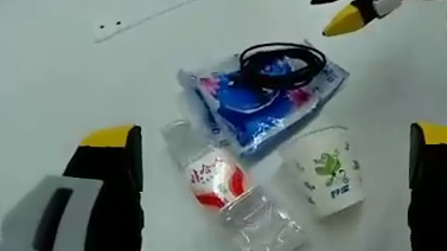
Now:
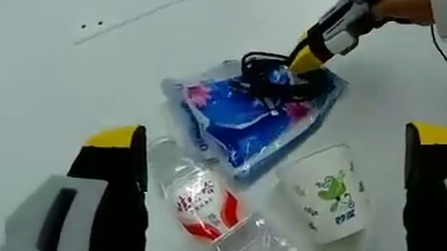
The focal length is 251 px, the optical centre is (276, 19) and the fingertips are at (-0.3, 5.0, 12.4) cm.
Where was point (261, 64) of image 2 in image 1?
[266, 56]
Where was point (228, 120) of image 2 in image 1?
[237, 105]
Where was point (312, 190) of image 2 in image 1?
[310, 166]
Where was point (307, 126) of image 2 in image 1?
[309, 110]
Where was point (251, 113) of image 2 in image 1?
[258, 100]
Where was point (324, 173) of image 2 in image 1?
[320, 151]
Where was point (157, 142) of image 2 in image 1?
[173, 125]
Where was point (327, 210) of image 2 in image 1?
[324, 184]
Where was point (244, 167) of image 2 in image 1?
[250, 146]
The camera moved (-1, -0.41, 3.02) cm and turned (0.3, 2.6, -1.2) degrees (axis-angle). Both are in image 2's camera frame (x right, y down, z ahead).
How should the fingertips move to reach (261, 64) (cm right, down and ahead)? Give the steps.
Match in image 1: (266, 56)
Lens distortion: small
Without the rotation = (266, 56) rotated by (-0.3, -2.6, 1.2) degrees = (254, 57)
Parallax in x = 254 - 261 = -7 px, too small to triangulate
Depth ≈ 31.3 cm
Right of the camera = (x - centre x) * depth / focal length = (261 - 276) * 31.3 / 251 = -1.9 cm
Down from the camera = (y - centre y) * depth / focal length = (64 - 19) * 31.3 / 251 = 5.6 cm
Offset = (right, down, depth) - fingertips = (-1.9, 5.6, 31.3) - (-0.3, 5.0, 12.4) = (-1.6, 0.6, 18.9) cm
Would the fingertips close on that exact spot? no
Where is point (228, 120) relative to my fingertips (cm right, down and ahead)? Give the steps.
Match in image 1: (237, 105)
Lens distortion: too large to triangulate
Depth ≈ 22.8 cm
Right of the camera ≈ -4.7 cm
Down from the camera ≈ 9.8 cm
Offset = (right, down, depth) - fingertips = (-4.7, 9.8, 22.8) - (-0.3, 5.0, 12.4) = (-4.4, 4.8, 10.4) cm
Would the fingertips close on that exact spot? no
